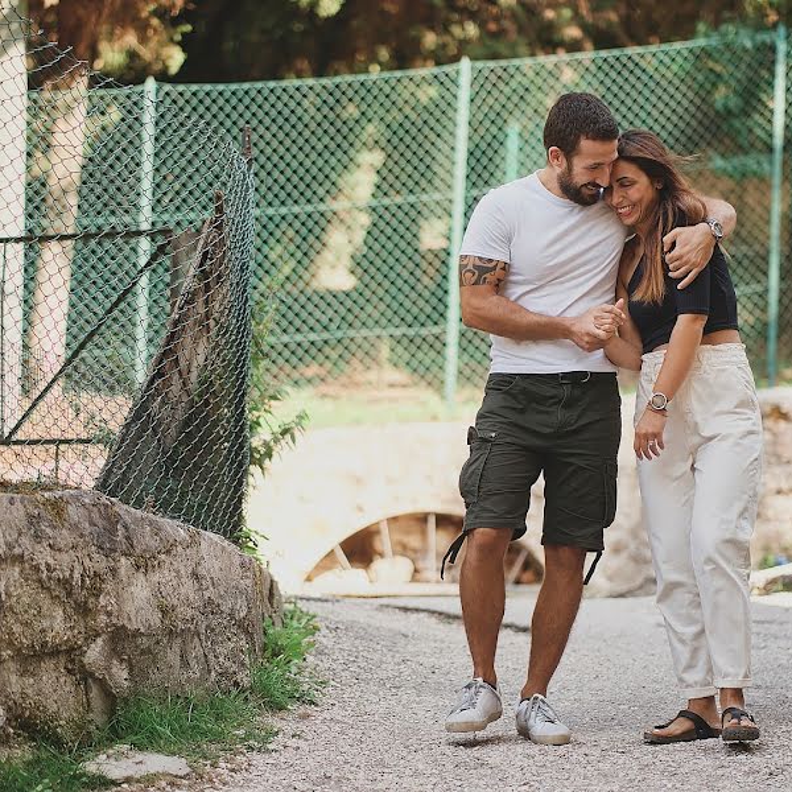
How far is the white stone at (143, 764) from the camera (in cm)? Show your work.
Edges: (84, 768), (187, 760)
True size ≈ 24.3 cm
Size in pixels = √((187 − 84)² + (768 − 760)²) = 103 px
Focal length ≈ 2950 px
Depth = focal length × true size / size in pixels = 2950 × 24.3 / 103 = 696.0 cm
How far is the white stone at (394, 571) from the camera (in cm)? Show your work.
Edges: (367, 569), (415, 569)
True size ≈ 31.5 cm
Size in pixels = 415 − 367 = 48 px
Depth = focal length × true size / size in pixels = 2950 × 31.5 / 48 = 1935.9 cm
